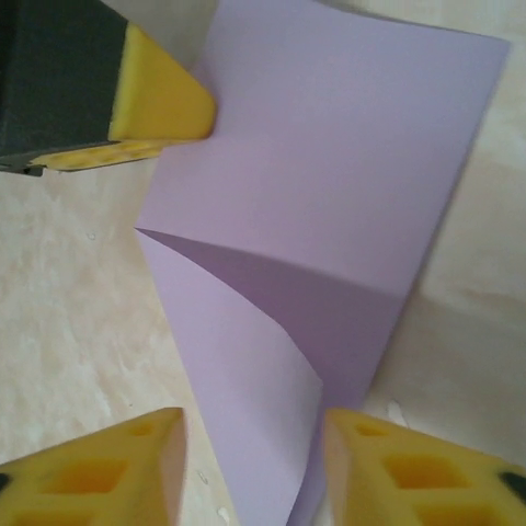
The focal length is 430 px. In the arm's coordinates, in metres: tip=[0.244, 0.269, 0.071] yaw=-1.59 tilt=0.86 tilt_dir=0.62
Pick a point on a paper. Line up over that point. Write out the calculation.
Paper: at (312, 197)
Where the gripper would land: (360, 404)
Gap right in the picture ≈ -0.011 m
Gap up in the picture ≈ 0.074 m
Picture right, in the arm's axes = (cos(yaw), sin(yaw)) = (cos(-1.59), sin(-1.59)) = (-0.019, -1.000)
Picture up, in the arm's axes = (-sin(yaw), cos(yaw)) = (1.000, -0.019)
Move = gap right · picture right + gap up · picture up = -0.011 · (-0.019, -1.000) + 0.074 · (1.000, -0.019) = (0.074, 0.010) m
New position = tip + move = (0.244, 0.269) + (0.074, 0.010) = (0.318, 0.279) m
Length of the move = √(0.074² + 0.010²) = 0.075 m
Lined up before the move (within 0.02 m)? 0.075 ≥ 0.02, so no
